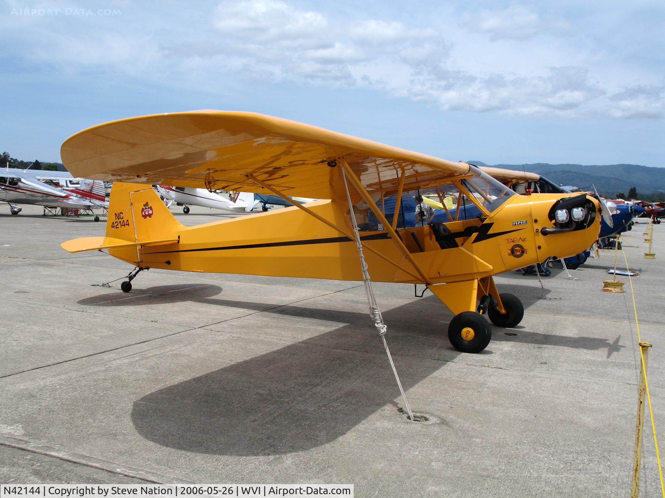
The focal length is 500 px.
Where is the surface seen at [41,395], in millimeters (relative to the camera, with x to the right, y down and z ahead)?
(-2596, 1306, 4453)

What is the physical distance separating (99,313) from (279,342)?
3.15 metres

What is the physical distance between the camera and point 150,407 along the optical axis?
4254 millimetres

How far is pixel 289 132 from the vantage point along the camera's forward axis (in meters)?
3.51

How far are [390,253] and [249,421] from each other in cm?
357

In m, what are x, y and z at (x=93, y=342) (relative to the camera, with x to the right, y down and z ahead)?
(-2.94, 1.15, 6.14)

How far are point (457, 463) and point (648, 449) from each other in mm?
1425

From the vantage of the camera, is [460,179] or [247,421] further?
[460,179]

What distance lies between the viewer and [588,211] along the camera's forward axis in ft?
20.0

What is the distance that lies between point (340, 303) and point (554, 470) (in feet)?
19.4

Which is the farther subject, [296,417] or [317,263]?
[317,263]

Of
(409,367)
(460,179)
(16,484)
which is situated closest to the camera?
(16,484)

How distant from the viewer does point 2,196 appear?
3183 cm

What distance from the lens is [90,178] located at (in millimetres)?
4344

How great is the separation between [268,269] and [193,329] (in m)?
1.56

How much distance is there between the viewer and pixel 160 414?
13.5 ft

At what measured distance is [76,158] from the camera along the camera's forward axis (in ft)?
12.7

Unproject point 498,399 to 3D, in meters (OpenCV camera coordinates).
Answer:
(1.51, 1.38, 4.56)

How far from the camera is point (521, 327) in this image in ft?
24.3

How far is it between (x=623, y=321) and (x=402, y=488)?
20.7 feet

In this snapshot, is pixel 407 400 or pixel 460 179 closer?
pixel 407 400

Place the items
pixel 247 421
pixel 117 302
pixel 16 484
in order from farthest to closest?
pixel 117 302, pixel 247 421, pixel 16 484

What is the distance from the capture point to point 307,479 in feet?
10.4
